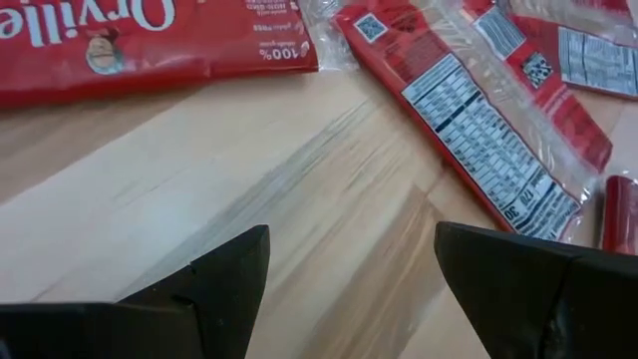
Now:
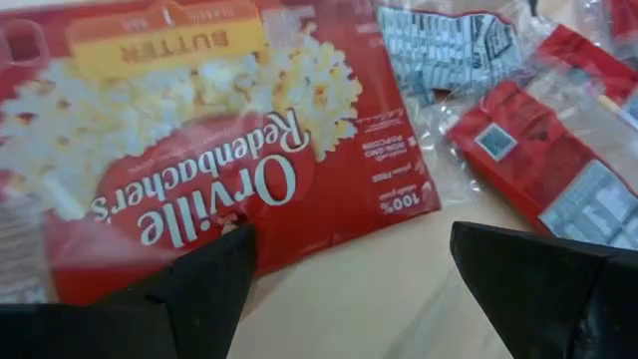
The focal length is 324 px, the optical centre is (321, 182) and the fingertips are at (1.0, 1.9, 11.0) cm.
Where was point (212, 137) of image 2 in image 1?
out of view
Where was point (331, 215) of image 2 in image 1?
[212, 52]
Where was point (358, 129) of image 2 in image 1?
out of view
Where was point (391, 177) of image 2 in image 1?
[271, 30]
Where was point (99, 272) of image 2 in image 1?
out of view
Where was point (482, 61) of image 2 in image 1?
out of view
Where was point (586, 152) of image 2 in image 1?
[443, 46]
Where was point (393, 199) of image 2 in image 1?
[272, 49]
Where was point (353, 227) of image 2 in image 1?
[233, 65]
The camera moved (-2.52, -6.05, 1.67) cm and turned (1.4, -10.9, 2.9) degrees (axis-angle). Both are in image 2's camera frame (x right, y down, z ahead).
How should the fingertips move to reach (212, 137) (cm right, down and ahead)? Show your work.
In image 1: out of view, so can't triangulate
Estimated depth ~ 11.5 cm
Right of the camera = (x - centre x) * depth / focal length = (212 - 321) * 11.5 / 324 = -3.9 cm
Down from the camera = (y - centre y) * depth / focal length = (137 - 182) * 11.5 / 324 = -1.6 cm
Offset = (right, down, depth) - fingertips = (-3.9, -1.6, 11.5) - (1.0, 1.9, 11.0) = (-4.9, -3.5, 0.5) cm
Is that point where the fingertips would close? no
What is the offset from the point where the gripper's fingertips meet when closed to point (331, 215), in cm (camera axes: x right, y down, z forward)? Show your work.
In image 1: (212, 52)
Lens distortion: small
With the camera's turn undone = (212, 52) rotated by (-1.4, 10.9, -2.9) degrees = (272, 71)
Disparity in y = 71 - 215 = -144 px
Pixels from centre = 71 - 182 = -111 px
Depth = (focal length * move down - pixels from centre * move ahead) / disparity = (324 * (-6.05) - (-111) * 1.67) / (-144) = (-1960.2 - (-185.37)) / (-144) = -1774.83 / (-144) = 12.3 cm
Right of the camera = (x - centre x) * depth / focal length = (331 - 321) * 12.3 / 324 = 0.4 cm
Down from the camera = (y - centre y) * depth / focal length = (215 - 182) * 12.3 / 324 = 1.3 cm
Offset = (right, down, depth) - fingertips = (0.4, 1.3, 12.3) - (1.0, 1.9, 11.0) = (-0.6, -0.6, 1.3) cm
Is that point where the fingertips would close? no
